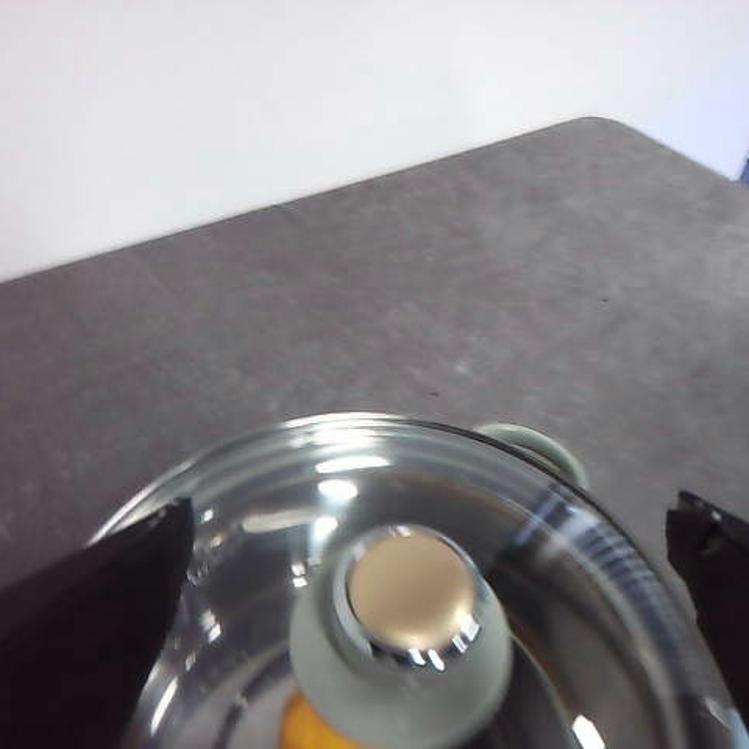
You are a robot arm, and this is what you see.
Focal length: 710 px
**Whether the lid at (383, 506) is to the gripper's right.**
No.

**Along the direction of approach, how far does the lid at (383, 506) lie ahead of the tips? Answer in cm.**
18.7

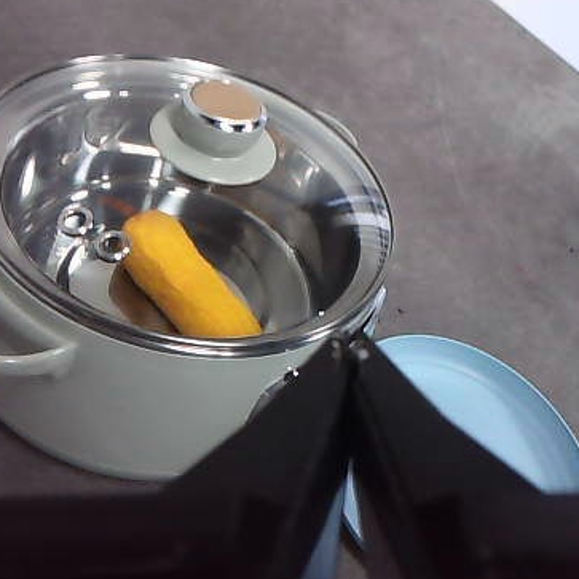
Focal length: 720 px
**Whether the blue plate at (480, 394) is to the gripper's right.**
Yes.

**Along the direction of approach, how far does the lid at (104, 139) lie ahead of the tips? Answer in cm.**
34.2

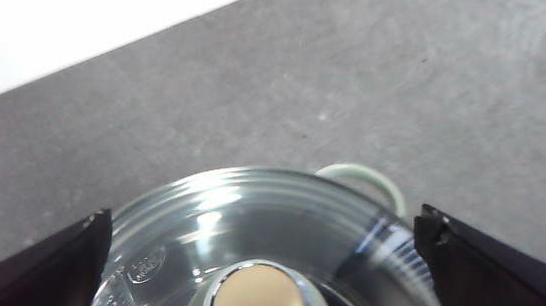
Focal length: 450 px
**Whether the lid at (211, 221) is to the gripper's right.**
No.

**Along the direction of approach, how far does the lid at (211, 221) lie ahead of the tips? Answer in cm.**
15.5

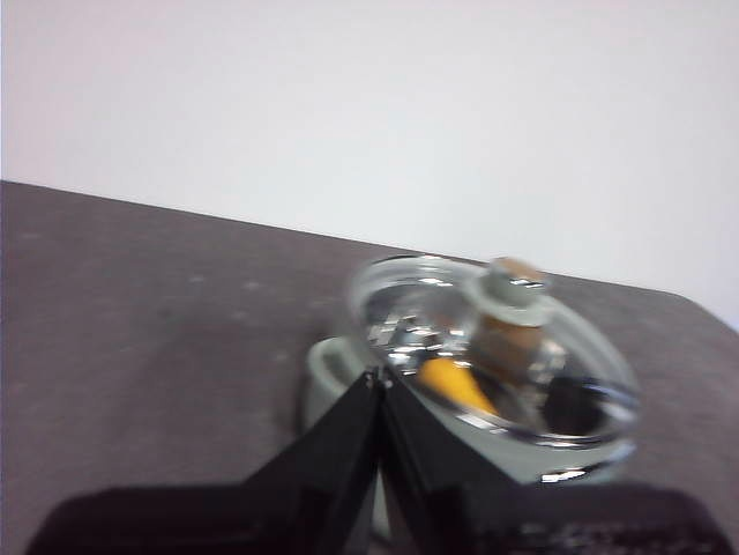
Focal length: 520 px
**Whether the lid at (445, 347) is to the gripper's right.**
Yes.

**Along the direction of approach, how far does the lid lie ahead of the tips? Answer in cm.**
33.4

